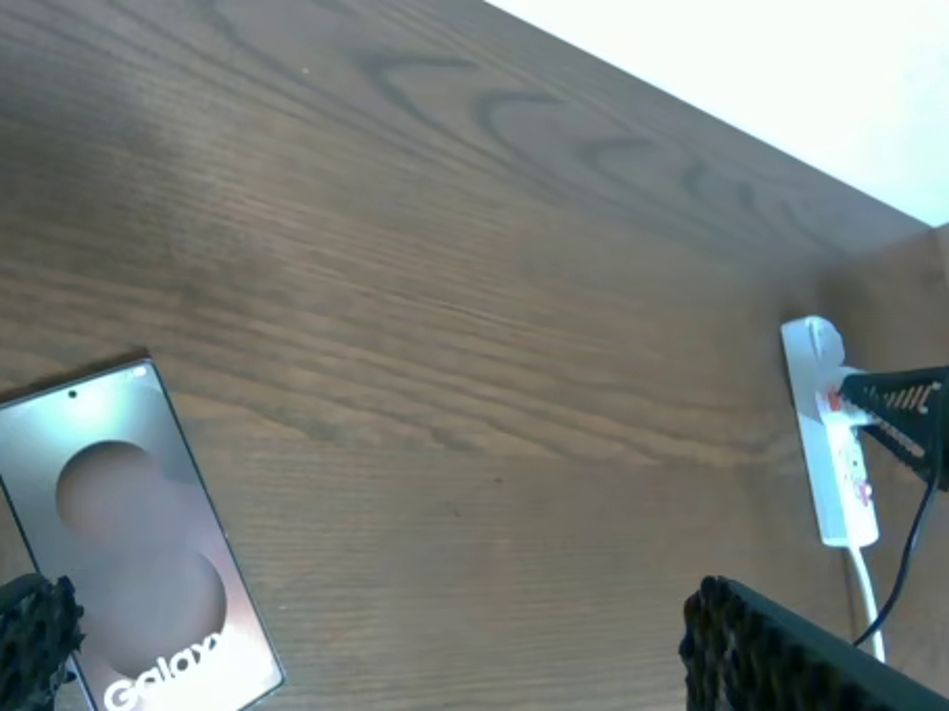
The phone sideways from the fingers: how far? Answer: Left: 0.088 m.
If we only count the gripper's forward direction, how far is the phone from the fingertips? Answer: 0.134 m.
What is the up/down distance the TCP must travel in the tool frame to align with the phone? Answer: Down: 0.162 m.
